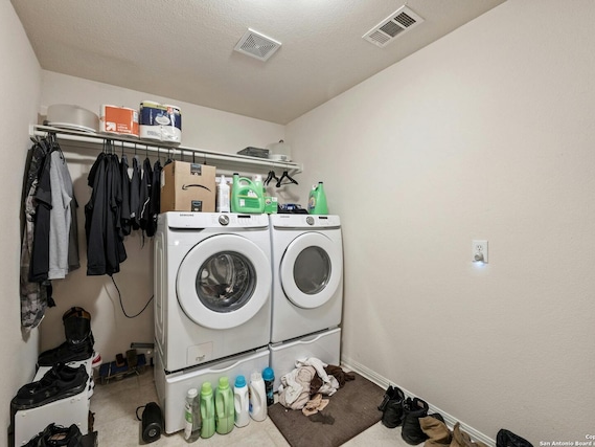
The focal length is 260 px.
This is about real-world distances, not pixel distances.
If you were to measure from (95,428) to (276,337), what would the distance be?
1158 mm

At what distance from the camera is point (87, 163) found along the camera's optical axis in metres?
2.00

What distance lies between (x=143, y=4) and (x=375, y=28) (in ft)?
4.12

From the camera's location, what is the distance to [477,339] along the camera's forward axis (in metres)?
1.43

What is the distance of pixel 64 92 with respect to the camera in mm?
1943

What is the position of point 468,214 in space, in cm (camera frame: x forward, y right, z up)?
(147, 96, 5)

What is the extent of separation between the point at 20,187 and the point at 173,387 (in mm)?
1419

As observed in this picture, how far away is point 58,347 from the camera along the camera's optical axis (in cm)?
187

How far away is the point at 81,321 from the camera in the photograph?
1.86 meters

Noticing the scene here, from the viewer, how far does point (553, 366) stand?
3.89ft

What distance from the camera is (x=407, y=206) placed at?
1770 millimetres

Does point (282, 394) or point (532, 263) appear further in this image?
point (282, 394)

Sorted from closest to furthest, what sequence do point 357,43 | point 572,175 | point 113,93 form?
point 572,175, point 357,43, point 113,93

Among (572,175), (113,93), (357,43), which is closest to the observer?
(572,175)

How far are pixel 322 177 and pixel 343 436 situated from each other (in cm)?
193

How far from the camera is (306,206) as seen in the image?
8.55ft

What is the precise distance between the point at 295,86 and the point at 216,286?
5.56 ft

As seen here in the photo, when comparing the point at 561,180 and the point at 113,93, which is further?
the point at 113,93

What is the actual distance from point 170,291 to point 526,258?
1824 millimetres

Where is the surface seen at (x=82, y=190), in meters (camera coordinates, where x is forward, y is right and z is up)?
(1.99, -1.67, 0.26)

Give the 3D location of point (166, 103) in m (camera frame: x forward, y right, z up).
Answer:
(2.35, -1.19, 1.09)

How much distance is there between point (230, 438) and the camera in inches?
57.5

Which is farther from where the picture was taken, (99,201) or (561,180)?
(99,201)
